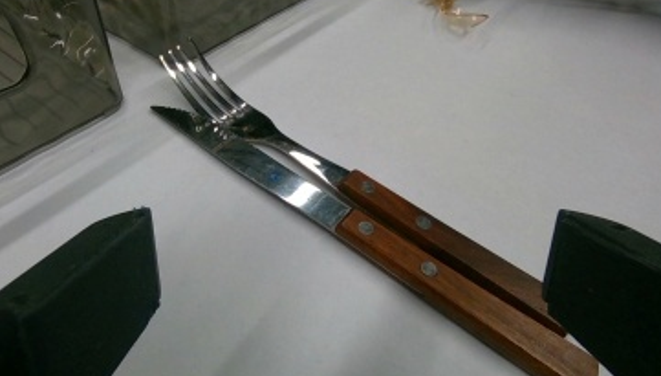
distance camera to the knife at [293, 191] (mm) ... 166
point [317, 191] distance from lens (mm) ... 167
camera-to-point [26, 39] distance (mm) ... 135
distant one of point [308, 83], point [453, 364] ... point [308, 83]
